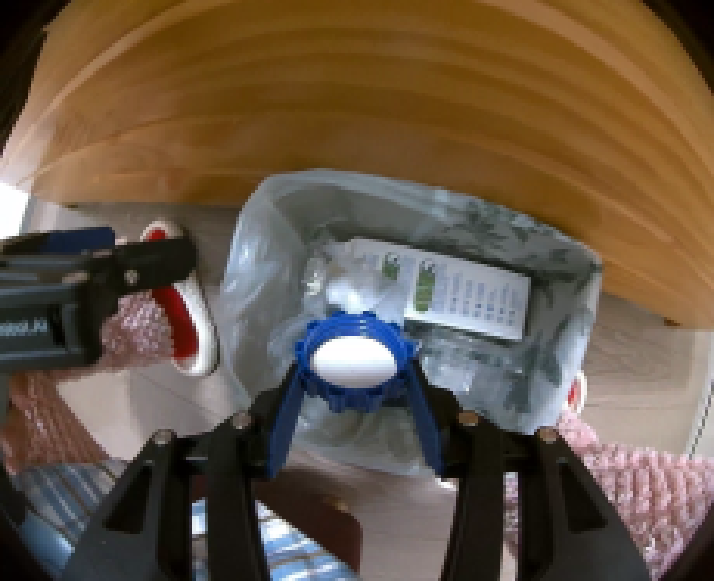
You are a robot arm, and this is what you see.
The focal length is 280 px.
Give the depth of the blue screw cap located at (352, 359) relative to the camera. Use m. 0.126 m.
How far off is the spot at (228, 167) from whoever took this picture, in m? 0.199 m.
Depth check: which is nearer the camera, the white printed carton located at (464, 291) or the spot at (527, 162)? The spot at (527, 162).
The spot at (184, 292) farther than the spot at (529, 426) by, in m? 0.173 m.
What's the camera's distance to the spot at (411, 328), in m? 0.271 m.
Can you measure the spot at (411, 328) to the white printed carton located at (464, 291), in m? 0.066 m.
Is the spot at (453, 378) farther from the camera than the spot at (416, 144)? Yes.
